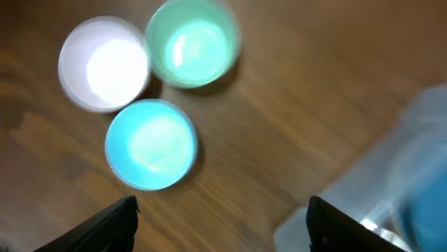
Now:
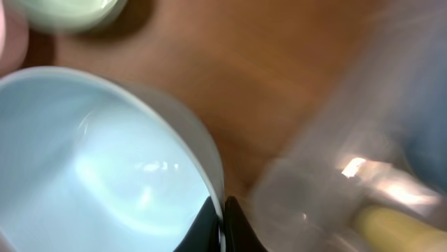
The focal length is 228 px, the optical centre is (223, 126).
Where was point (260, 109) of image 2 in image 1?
[297, 165]
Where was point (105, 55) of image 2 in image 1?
[193, 104]
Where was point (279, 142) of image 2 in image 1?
[307, 194]
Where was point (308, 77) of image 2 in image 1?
[339, 148]
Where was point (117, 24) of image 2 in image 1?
[207, 85]
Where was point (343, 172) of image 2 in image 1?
hidden
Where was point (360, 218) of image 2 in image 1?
out of view
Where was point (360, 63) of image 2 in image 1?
[382, 146]
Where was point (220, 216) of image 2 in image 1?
on the gripper
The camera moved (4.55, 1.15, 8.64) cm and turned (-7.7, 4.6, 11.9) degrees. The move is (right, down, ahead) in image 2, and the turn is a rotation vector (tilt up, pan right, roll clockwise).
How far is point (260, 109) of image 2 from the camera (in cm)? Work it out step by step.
Same point in image 1: (297, 165)
Lens distortion: small
Without the rotation = (297, 165) rotated by (7.7, -4.6, -11.9) degrees = (280, 120)
Parallax in x = 280 − 260 = 20 px
Pixels from centre = 280 − 223 = 57 px
Depth = (focal length × move right − pixels from centre × move ahead) / parallax = (228 × 4.55 − 57 × 8.64) / 20 = (1037.4 − 492.48) / 20 = 544.92 / 20 = 27.2 cm
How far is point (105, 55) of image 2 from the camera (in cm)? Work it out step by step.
Same point in image 1: (193, 104)
Lens distortion: small
Without the rotation = (193, 104) rotated by (7.7, -4.6, -11.9) degrees = (166, 81)
Parallax in x = 166 − 105 = 61 px
Pixels from centre = 166 − 223 = -57 px
Depth = (focal length × move right − pixels from centre × move ahead) / parallax = (228 × 4.55 − (-57) × 8.64) / 61 = (1037.4 − (-492.48)) / 61 = 1529.88 / 61 = 25.1 cm
